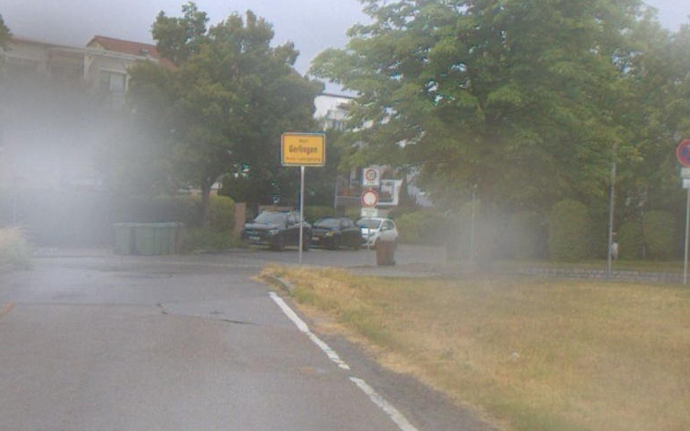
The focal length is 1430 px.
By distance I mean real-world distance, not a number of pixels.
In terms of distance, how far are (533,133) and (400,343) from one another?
15.7 m

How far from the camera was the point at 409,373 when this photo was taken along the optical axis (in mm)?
12553

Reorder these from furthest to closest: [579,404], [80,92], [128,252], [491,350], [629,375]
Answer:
[80,92], [128,252], [491,350], [629,375], [579,404]

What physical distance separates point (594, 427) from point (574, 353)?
4489 millimetres

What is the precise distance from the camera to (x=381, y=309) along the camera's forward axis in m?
17.8

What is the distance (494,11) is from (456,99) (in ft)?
8.48

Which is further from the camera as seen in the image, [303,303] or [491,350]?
[303,303]

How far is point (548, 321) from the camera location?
1672 centimetres

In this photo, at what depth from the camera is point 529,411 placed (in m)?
9.90

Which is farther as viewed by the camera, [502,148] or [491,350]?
[502,148]

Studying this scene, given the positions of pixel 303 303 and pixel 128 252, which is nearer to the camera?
pixel 303 303

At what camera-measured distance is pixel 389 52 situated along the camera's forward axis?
3125 cm

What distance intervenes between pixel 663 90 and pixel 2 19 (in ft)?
73.6

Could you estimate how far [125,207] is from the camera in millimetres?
55584

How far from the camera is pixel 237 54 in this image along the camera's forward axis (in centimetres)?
5469

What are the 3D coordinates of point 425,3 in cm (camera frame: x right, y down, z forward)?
(174, -438, 3112)

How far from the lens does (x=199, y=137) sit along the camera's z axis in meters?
51.7

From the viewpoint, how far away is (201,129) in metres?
51.6

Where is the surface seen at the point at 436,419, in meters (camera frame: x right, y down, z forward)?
(0.62, 1.33, 9.93)

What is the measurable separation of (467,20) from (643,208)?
29.0 meters

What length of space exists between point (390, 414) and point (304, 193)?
6234cm

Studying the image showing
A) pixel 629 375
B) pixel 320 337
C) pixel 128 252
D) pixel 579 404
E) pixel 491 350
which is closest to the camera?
pixel 579 404

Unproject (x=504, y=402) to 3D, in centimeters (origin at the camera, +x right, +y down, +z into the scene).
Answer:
(113, 127, 1039)
